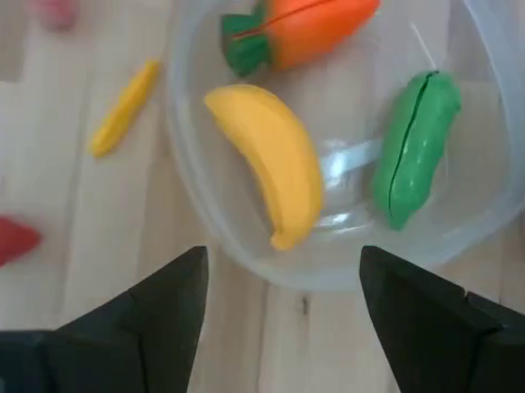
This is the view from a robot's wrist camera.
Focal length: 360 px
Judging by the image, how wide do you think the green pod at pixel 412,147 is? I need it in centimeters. Roughly 3.0 centimeters.
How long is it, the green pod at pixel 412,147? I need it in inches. It's 3.3 inches long.
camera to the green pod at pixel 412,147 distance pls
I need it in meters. Its depth is about 0.182 meters.
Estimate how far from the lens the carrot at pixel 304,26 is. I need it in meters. Close to 0.177 meters.
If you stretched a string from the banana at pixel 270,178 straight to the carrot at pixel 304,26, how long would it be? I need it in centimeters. Around 7.8 centimeters.
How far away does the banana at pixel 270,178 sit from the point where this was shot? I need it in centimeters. Depth: 18.1 centimeters.
